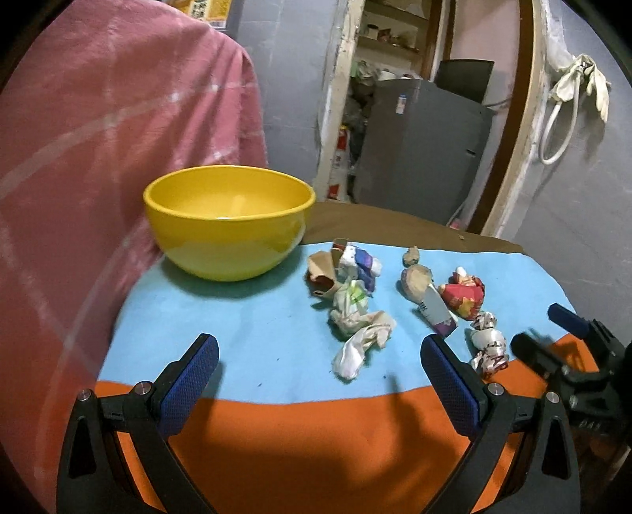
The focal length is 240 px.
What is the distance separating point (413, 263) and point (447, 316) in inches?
3.08

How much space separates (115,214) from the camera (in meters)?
0.133

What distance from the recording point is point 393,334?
0.541 ft

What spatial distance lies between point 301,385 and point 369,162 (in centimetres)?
134.2

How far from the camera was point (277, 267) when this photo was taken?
20.3cm

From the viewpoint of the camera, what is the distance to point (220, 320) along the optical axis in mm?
151

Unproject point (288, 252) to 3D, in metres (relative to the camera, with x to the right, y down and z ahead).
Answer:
(-0.023, -0.011, 0.184)

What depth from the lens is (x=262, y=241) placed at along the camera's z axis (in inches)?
5.82

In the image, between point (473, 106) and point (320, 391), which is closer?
point (320, 391)

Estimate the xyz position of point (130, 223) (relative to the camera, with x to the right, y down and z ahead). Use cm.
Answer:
(-15.9, -3.7, 15.8)

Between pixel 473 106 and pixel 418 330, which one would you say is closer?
pixel 418 330

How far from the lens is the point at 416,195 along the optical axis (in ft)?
3.540

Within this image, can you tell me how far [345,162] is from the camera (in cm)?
146.7

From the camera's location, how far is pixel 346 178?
5.039 ft

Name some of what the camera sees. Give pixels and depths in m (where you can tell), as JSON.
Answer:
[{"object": "pink cloth", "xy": [98, 138]}, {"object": "blue cloth", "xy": [244, 324], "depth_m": 0.154}, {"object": "tabletop", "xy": [300, 443], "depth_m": 0.098}]

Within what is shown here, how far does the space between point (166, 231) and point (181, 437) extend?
0.119 metres

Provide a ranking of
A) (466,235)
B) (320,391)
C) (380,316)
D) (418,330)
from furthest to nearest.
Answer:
(466,235) → (418,330) → (380,316) → (320,391)

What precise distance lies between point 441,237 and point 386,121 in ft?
3.377
